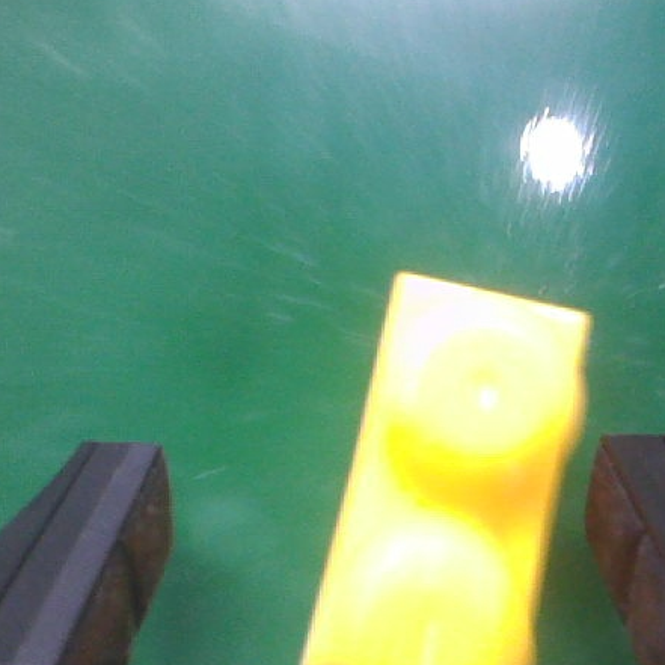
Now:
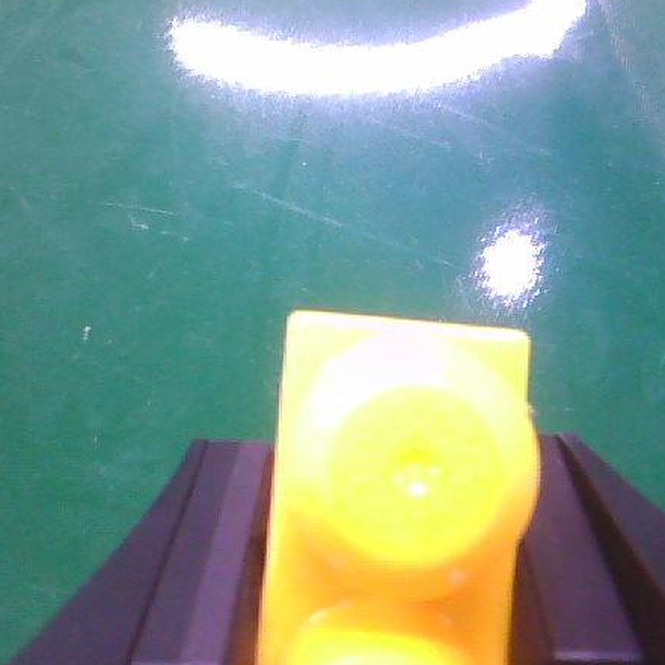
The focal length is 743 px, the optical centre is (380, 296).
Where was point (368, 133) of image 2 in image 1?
out of view
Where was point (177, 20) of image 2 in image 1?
out of view
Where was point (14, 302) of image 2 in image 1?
out of view
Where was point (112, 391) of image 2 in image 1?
[25, 312]
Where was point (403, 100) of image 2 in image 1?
out of view
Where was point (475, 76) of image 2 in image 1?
out of view
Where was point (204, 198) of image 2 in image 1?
out of view
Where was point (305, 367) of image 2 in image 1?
moved
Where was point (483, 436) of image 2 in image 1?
moved
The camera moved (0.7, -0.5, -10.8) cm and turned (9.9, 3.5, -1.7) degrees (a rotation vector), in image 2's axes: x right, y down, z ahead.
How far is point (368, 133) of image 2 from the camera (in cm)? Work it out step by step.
Same point in image 1: out of view, so can't triangulate
Estimated depth ~ 29.2 cm
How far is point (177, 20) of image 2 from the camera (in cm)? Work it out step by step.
Same point in image 1: out of view, so can't triangulate
Estimated depth ~ 30.4 cm
